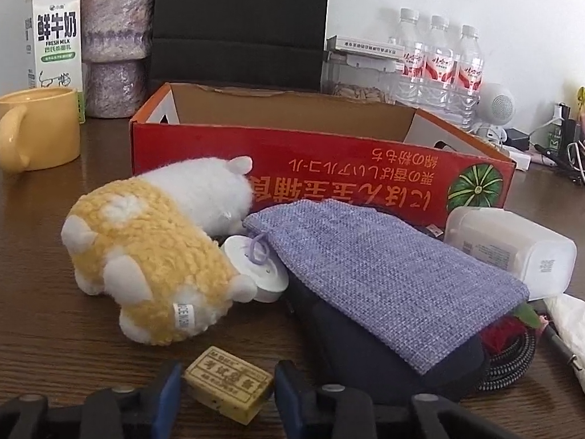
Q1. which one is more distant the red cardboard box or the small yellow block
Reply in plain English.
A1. The red cardboard box, it's more distant.

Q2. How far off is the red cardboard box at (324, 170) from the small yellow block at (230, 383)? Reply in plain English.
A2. About 20.2 centimetres apart.

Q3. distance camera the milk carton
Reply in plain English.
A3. Maybe 49.9 centimetres.

